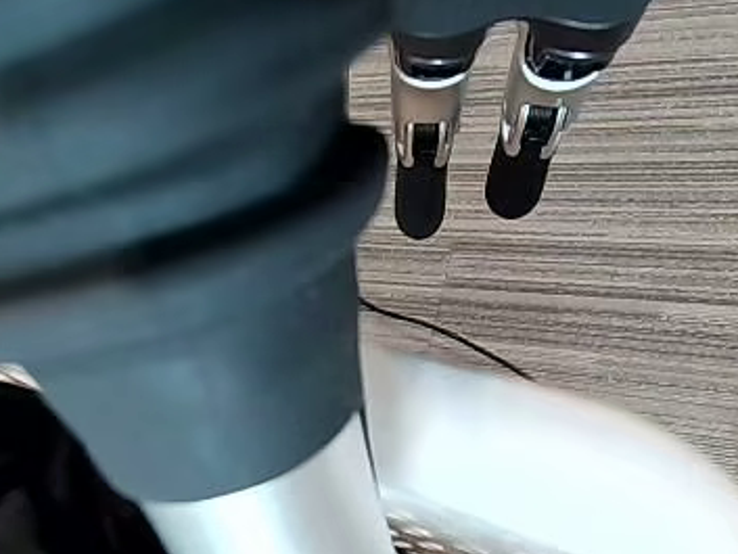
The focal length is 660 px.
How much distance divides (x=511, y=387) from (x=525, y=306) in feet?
1.950

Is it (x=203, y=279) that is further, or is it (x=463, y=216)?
(x=463, y=216)

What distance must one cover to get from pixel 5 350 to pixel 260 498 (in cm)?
2.5

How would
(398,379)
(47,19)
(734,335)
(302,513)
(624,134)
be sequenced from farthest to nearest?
(624,134) > (734,335) > (398,379) > (302,513) > (47,19)

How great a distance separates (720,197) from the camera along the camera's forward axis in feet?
2.167

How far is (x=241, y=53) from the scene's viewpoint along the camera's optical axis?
4.7 cm

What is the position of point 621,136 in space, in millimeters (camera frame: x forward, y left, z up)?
(726, -263, 142)

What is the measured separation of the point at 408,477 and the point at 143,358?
4.5 cm

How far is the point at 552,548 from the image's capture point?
84 mm

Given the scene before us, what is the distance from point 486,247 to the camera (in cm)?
71.1

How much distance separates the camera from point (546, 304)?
0.661m

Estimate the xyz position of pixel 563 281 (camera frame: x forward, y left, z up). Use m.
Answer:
(0.667, -0.193, -0.005)

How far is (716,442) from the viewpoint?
21.76 inches

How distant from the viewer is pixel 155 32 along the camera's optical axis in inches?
1.74

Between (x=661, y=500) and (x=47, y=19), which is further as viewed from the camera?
(x=661, y=500)

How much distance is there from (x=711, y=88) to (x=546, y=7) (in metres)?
0.733

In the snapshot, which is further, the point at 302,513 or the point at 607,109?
the point at 607,109

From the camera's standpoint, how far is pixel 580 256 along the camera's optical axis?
0.675 meters

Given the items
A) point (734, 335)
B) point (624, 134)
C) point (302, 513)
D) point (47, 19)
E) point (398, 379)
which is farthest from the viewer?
point (624, 134)

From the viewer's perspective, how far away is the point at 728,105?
2.312 feet

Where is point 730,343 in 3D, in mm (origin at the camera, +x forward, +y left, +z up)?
(591, -320, -60)

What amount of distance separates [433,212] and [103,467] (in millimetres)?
169

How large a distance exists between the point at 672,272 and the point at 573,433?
613 mm
